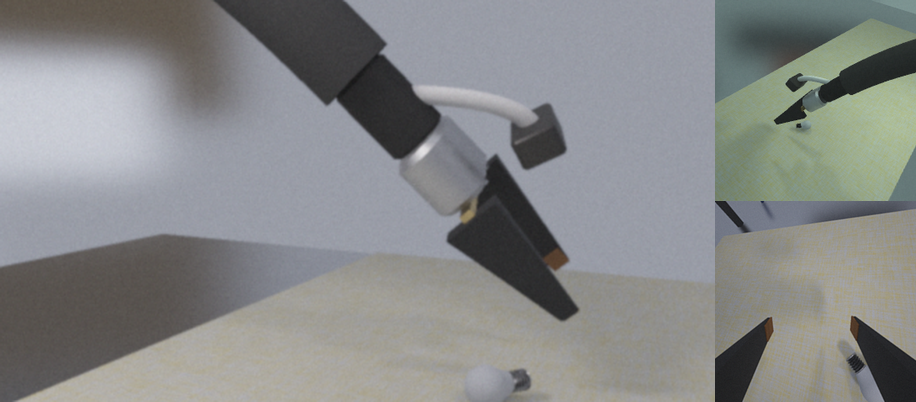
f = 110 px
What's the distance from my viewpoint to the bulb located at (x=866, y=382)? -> 5.3 in
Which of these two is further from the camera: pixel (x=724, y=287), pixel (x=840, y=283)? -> pixel (x=724, y=287)
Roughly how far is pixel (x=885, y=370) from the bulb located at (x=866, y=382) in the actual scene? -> 3.3 in
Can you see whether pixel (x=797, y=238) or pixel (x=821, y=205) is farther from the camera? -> pixel (x=821, y=205)
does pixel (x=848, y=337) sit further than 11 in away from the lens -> no
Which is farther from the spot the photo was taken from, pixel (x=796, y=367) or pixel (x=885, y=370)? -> pixel (x=796, y=367)
